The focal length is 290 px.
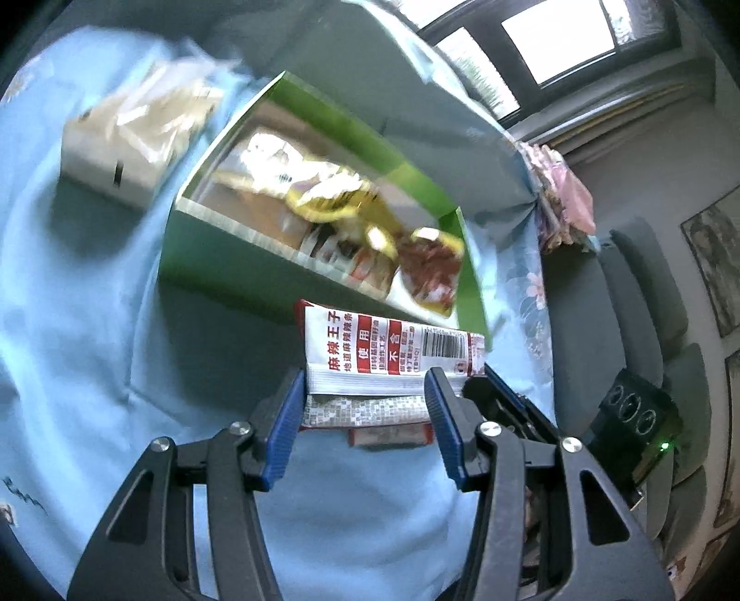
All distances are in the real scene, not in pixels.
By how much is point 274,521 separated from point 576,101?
1745 millimetres

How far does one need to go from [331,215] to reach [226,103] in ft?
0.637

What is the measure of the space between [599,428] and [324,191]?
0.871 ft

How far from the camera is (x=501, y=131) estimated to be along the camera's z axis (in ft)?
1.641

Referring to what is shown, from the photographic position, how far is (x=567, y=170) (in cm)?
63.2

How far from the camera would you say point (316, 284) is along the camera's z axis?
14.7cm

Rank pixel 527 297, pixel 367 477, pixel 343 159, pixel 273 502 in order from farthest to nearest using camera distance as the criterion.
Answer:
pixel 527 297, pixel 343 159, pixel 367 477, pixel 273 502

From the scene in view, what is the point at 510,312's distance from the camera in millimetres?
611

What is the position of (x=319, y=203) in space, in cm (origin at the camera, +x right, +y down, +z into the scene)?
(-3.2, -6.1, 16.6)

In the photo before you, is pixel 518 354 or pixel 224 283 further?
pixel 518 354

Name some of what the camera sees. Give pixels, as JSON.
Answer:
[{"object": "white tissue box", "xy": [125, 137]}, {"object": "grey sofa", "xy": [648, 300]}]

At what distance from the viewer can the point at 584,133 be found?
877 millimetres

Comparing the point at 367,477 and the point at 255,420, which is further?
the point at 367,477

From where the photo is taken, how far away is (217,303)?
0.161m

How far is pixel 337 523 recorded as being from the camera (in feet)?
0.486

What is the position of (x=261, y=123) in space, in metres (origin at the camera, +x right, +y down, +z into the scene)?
(-0.102, -0.167, 0.211)

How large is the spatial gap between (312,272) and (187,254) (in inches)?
2.65

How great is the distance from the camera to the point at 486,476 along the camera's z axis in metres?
0.062
